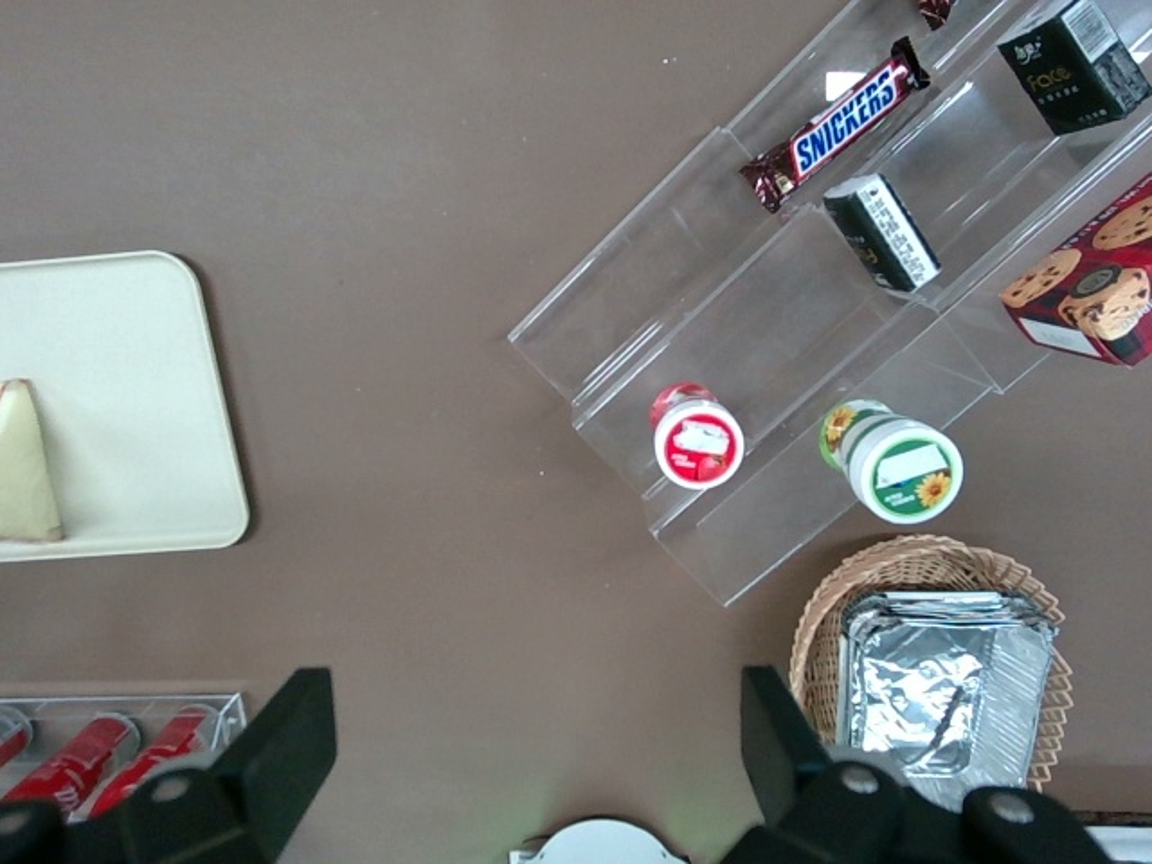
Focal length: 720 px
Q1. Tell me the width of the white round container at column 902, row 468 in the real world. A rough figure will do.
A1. Around 5cm

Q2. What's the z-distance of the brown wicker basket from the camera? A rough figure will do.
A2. Around 60cm

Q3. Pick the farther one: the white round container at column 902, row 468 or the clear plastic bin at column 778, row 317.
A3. The clear plastic bin

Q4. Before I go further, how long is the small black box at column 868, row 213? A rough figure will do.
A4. Around 7cm

